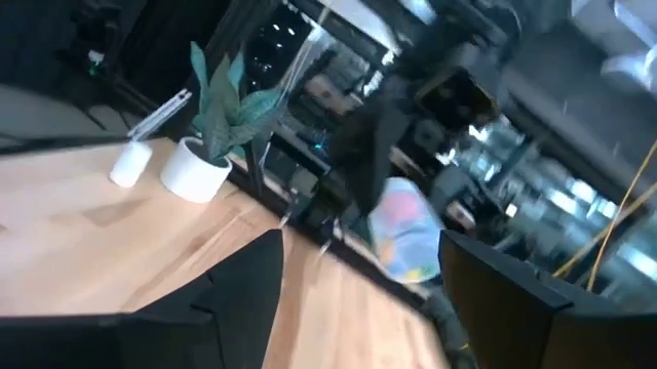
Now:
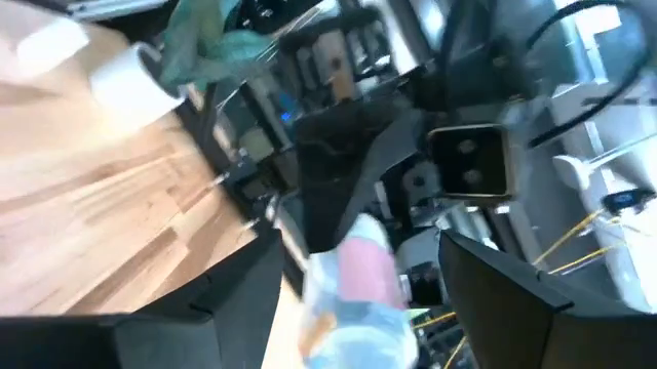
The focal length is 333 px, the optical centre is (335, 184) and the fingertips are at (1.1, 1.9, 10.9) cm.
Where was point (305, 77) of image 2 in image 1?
[313, 110]
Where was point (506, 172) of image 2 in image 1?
[487, 96]
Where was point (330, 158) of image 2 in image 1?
[356, 155]
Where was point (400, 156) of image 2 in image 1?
[403, 127]
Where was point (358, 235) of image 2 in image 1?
[390, 191]
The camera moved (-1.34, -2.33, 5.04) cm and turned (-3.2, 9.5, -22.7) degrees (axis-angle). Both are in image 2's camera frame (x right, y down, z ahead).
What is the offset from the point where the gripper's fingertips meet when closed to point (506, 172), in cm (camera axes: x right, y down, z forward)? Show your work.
Match in image 1: (487, 96)
Lens distortion: small
Corrected for the turn = (487, 96) rotated by (3.2, -9.5, 22.7) degrees = (451, 135)
Disparity in x = 451 - 506 = -55 px
Pixels from centre = 451 - 335 = 116 px
Depth = (focal length · move right - pixels from centre · move ahead) / disparity = (333 · (-1.34) - 116 · 5.04) / (-55) = (-446.22 - 584.64) / (-55) = -1030.86 / (-55) = 18.7 cm
Right of the camera = (x - centre x) · depth / focal length = (506 - 335) · 18.7 / 333 = 9.6 cm
Down from the camera = (y - centre y) · depth / focal length = (172 - 184) · 18.7 / 333 = -0.7 cm
Offset = (right, down, depth) - fingertips = (9.6, -0.7, 18.7) - (1.1, 1.9, 10.9) = (8.5, -2.6, 7.8) cm
Would the fingertips close on that exact spot? no
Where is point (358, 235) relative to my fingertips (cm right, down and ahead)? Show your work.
Match in image 1: (390, 191)
Lens distortion: small
Corrected for the turn = (390, 191) rotated by (3.2, -9.5, 22.7) degrees = (332, 183)
Disparity in y = 183 - 235 = -52 px
Pixels from centre = 183 - 184 = -1 px
Depth = (focal length · move down - pixels from centre · move ahead) / disparity = (333 · (-2.33) - (-1) · 5.04) / (-52) = (-775.89 - (-5.04)) / (-52) = -770.85 / (-52) = 14.8 cm
Right of the camera = (x - centre x) · depth / focal length = (358 - 335) · 14.8 / 333 = 1.0 cm
Down from the camera = (y - centre y) · depth / focal length = (235 - 184) · 14.8 / 333 = 2.3 cm
Offset = (right, down, depth) - fingertips = (1.0, 2.3, 14.8) - (1.1, 1.9, 10.9) = (-0.1, 0.4, 3.9) cm
Would the fingertips close on that exact spot? no
